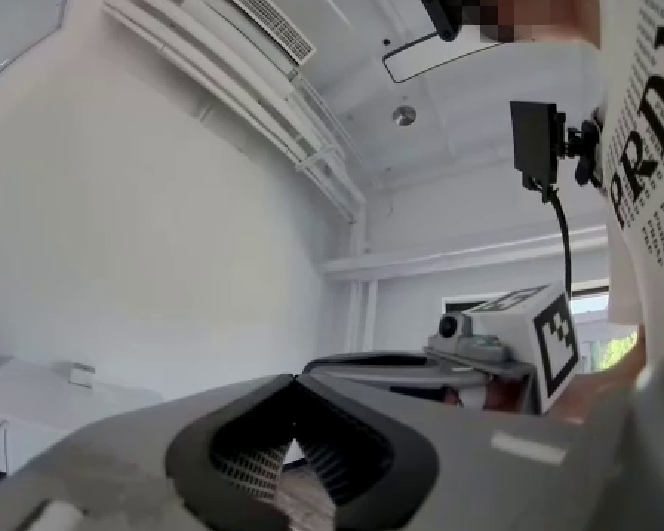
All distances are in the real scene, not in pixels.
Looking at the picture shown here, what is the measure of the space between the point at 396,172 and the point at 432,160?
445 millimetres

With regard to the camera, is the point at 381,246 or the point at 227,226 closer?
the point at 227,226

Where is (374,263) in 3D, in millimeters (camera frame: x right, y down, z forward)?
(394, -20, 2113)

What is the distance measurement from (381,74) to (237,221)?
1825mm

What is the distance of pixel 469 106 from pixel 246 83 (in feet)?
6.80

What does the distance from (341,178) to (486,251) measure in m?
1.48

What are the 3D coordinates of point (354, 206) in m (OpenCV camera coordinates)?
(0.280, -0.683, 2.605)

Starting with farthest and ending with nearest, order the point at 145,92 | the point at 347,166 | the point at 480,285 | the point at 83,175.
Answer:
the point at 347,166
the point at 480,285
the point at 145,92
the point at 83,175

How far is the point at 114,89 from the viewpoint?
844mm

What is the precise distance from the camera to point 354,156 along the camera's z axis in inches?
90.88

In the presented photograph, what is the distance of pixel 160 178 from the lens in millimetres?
1170

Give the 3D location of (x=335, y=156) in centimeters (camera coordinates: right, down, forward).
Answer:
(6.2, -103.8, 202.4)

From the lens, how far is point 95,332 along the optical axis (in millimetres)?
777

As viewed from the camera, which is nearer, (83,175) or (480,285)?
(83,175)

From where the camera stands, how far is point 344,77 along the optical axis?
1678mm

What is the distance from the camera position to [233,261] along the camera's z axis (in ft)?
5.29

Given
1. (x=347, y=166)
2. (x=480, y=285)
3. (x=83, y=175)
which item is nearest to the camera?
(x=83, y=175)

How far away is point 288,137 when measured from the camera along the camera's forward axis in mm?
1747

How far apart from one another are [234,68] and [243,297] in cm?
174.6

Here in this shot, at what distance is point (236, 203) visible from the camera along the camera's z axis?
1686mm

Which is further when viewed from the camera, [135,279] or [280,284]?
[280,284]

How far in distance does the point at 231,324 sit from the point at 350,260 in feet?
4.12

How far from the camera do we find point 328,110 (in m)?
1.88
